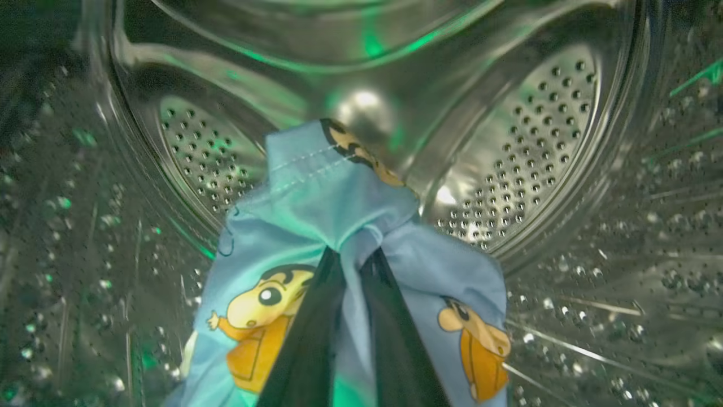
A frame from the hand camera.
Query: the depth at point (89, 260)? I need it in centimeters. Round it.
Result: Looks like 22 centimeters.
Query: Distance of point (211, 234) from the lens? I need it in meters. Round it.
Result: I'd estimate 0.30 meters.
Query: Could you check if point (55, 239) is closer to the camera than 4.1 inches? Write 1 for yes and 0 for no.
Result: 0
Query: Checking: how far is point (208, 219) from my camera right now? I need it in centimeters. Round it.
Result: It's 29 centimeters away.
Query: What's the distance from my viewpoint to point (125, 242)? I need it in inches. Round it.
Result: It's 10 inches away.
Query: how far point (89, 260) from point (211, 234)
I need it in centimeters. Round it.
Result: Straight line: 10 centimeters.
